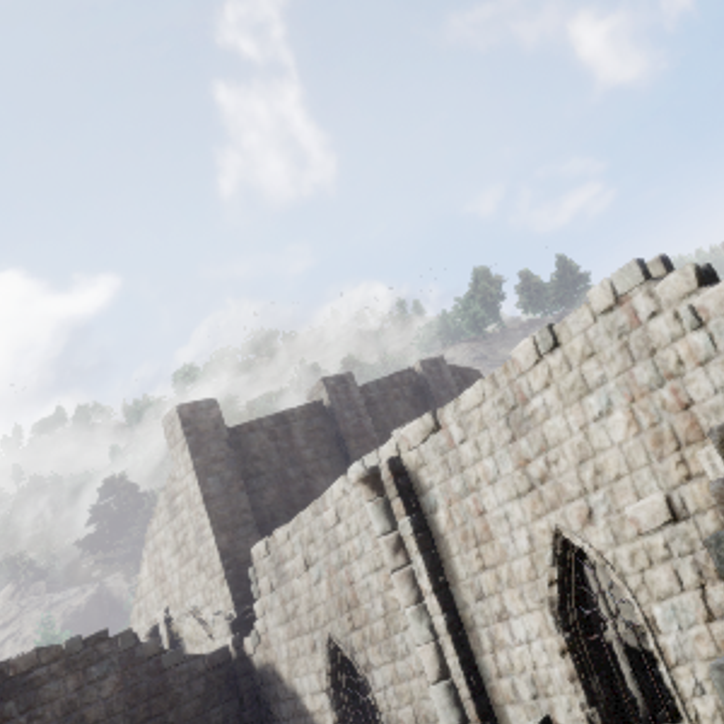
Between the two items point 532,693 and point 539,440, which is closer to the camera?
point 539,440

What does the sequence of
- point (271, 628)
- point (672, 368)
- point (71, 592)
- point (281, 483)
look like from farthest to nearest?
point (71, 592), point (281, 483), point (271, 628), point (672, 368)

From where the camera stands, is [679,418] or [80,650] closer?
[679,418]

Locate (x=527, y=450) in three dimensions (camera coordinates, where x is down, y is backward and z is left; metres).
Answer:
(1.42, -12.95, -2.78)

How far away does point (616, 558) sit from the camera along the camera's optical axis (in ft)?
38.2

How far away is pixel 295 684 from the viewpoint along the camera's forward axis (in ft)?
69.6

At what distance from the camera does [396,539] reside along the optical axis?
15723 mm

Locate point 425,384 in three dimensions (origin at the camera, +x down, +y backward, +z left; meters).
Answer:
(0.80, -30.43, -2.61)

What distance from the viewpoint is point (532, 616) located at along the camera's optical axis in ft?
44.3

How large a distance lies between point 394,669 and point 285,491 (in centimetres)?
985

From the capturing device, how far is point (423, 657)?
607 inches

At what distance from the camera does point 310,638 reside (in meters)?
20.2

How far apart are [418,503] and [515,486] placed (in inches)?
111

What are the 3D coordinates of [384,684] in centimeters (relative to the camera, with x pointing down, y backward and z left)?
(643, -1771, -69)

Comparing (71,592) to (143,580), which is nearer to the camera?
(143,580)

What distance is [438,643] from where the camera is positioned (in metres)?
15.3

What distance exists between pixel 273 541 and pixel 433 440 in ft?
24.6

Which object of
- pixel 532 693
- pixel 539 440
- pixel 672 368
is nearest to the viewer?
pixel 672 368

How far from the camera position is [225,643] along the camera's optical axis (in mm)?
23943

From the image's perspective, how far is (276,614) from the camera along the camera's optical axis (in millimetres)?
21635

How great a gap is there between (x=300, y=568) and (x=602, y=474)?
1006cm

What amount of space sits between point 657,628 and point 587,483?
2119 mm

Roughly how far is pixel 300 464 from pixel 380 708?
33.1ft
